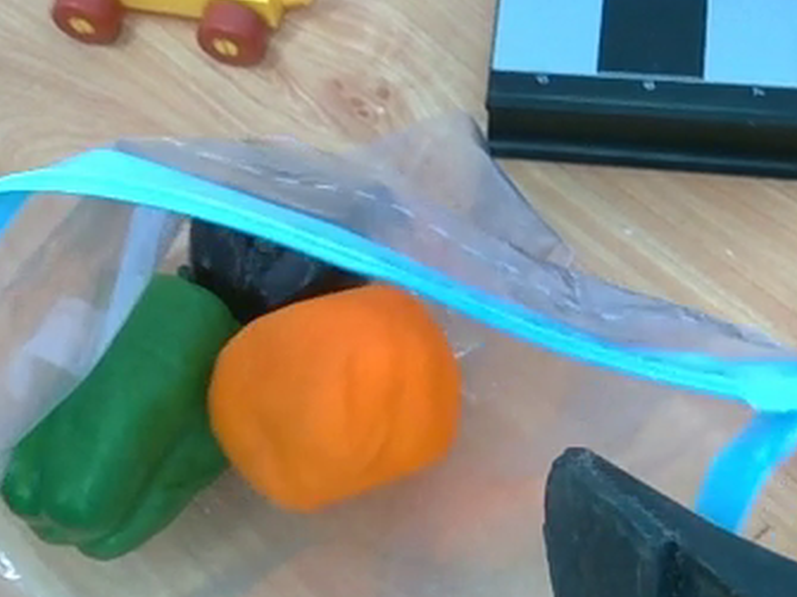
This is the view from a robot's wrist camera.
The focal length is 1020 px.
With the camera held level facing north, which way from centre lies the green pepper located at (122,455), east or west?
=> west
Suppose the green pepper located at (122,455) gets bumped rightward in the photo. Does that move it toward the centre?
=> yes
